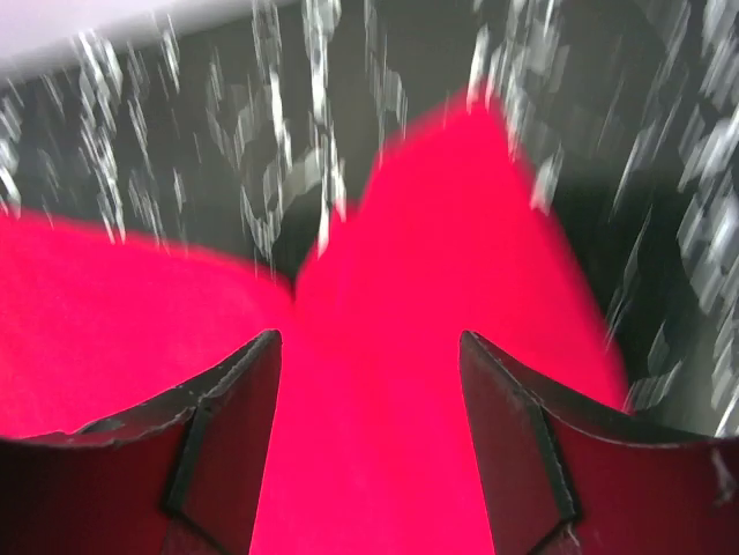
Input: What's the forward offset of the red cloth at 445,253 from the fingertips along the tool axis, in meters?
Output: Approximately 0.101 m.
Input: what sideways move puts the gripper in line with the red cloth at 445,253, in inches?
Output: 1.7 in to the right.
